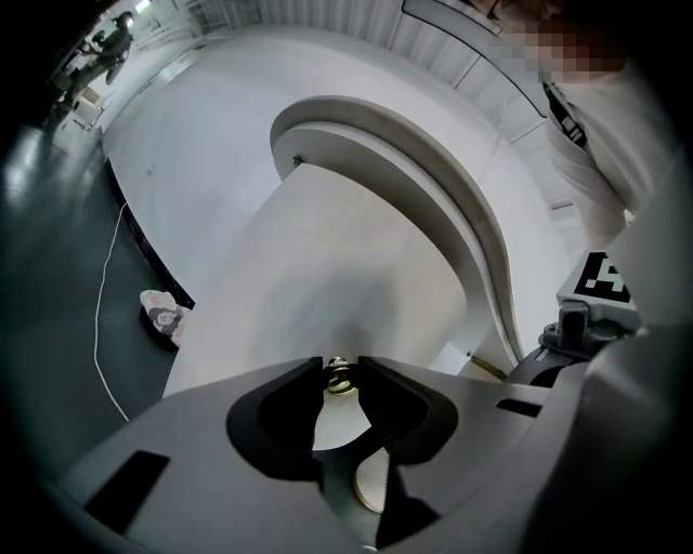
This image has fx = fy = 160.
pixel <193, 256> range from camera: 626 mm.
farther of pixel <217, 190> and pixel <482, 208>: Pixel <217, 190>.
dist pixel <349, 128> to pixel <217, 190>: 882 mm.
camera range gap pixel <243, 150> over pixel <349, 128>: 531 mm.
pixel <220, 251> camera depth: 645 mm.
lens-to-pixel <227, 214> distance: 646 mm.
